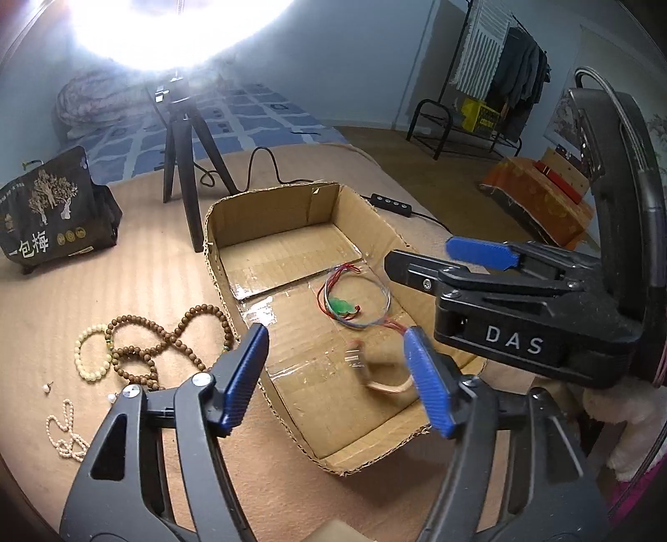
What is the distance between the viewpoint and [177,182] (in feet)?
1.190

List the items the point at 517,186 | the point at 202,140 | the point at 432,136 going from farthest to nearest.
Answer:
the point at 432,136 > the point at 517,186 > the point at 202,140

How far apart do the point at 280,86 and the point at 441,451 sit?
5.765 ft

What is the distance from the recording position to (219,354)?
7.89 inches

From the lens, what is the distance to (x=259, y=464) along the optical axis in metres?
0.144

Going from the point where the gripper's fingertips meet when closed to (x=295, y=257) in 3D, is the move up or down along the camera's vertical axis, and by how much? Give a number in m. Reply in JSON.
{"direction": "up", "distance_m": 0.042}

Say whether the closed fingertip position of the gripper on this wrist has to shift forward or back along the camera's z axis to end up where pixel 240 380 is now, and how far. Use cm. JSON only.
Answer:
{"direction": "back", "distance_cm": 5.2}

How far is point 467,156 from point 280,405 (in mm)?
2371

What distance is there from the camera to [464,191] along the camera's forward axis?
1342 mm

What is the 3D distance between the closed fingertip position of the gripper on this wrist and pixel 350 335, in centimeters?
11.0

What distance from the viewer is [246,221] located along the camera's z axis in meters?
0.274

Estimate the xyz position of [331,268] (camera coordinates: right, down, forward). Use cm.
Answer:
(-0.3, 0.6, 28.6)

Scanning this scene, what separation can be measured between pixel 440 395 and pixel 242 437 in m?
0.164

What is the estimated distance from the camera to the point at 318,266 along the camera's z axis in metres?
0.284

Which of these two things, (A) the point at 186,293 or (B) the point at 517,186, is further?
(B) the point at 517,186

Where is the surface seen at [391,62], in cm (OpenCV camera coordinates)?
(42.2, -147.3, 142.7)

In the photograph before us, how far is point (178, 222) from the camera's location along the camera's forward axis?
0.302 m

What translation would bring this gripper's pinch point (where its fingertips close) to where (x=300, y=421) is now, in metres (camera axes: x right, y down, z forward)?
(-0.026, 0.088, 0.040)

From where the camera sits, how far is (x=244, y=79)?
1.156 m

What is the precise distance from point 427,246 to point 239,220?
25.8cm

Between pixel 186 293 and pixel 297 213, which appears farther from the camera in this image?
pixel 297 213

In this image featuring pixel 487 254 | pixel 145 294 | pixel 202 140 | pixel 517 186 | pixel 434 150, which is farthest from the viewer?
pixel 434 150

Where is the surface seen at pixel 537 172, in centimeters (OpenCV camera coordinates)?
(130.8, -58.2, 119.3)

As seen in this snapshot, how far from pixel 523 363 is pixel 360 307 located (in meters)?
0.199

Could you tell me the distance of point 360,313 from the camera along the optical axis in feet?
0.832

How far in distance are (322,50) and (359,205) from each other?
1567 mm
